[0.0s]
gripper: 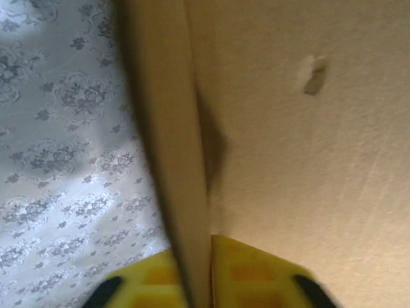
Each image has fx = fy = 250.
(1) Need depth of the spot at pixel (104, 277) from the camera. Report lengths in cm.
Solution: 53.0
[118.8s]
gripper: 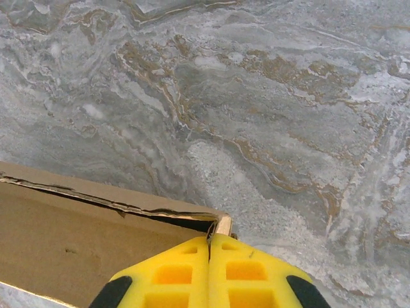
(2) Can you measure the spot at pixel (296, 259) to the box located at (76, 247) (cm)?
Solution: 21.0
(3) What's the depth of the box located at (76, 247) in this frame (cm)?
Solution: 11.2
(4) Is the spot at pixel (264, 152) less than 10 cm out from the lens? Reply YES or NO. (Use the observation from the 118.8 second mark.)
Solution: NO
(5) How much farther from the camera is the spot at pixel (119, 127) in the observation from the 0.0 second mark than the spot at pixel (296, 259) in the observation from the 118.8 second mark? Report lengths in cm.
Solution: 9.0
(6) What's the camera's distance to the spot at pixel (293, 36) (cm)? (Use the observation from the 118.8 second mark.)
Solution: 27.2
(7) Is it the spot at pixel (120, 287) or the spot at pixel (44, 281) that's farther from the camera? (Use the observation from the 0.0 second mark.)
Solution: spot at pixel (44, 281)
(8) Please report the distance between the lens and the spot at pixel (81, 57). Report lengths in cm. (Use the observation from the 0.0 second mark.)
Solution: 25.8
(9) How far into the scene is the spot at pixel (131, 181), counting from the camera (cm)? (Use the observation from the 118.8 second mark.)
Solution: 29.4
